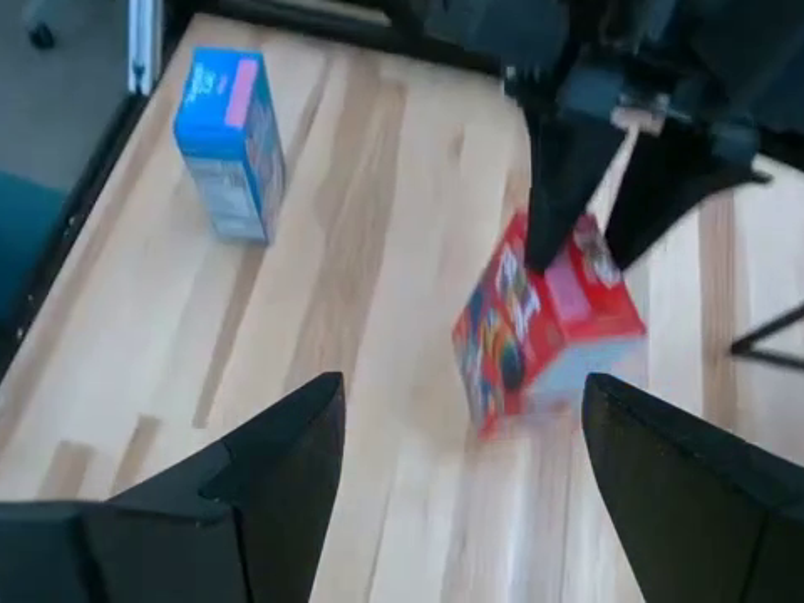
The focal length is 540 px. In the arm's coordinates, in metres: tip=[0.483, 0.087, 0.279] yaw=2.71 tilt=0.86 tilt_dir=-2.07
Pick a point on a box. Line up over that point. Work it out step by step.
Box: pixel (226, 131)
Where the gripper would land: (397, 538)
Error right in the image ≈ -0.115 m
Error up in the image ≈ 0.210 m
Image right, in the arm's axes = (cos(yaw), sin(yaw)) = (cos(2.71), sin(2.71)) = (-0.908, 0.418)
Image up, in the arm's axes = (-sin(yaw), cos(yaw)) = (-0.418, -0.908)
Move = error right * image right + error up * image up = -0.115 * (-0.908, 0.418) + 0.210 * (-0.418, -0.908) = (0.017, -0.239) m
Target = tip + move = (0.483, 0.087) + (0.017, -0.239) = (0.500, -0.152) m
Length of the move = sqrt(0.017^2 + (-0.239)^2) = 0.240 m
Lined up before moving (within 0.02 m)? 0.240 >= 0.02, so no
